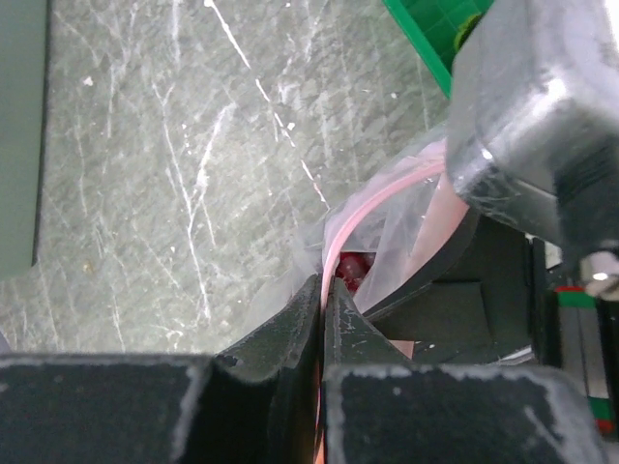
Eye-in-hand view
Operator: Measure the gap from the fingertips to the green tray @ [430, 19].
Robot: Close to 13.5 inches.
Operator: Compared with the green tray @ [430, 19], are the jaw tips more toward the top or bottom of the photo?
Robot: The jaw tips are closer to the bottom edge than the green tray @ [430, 19].
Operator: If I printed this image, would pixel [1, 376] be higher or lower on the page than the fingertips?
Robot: In the image, pixel [1, 376] appears lower than the fingertips.
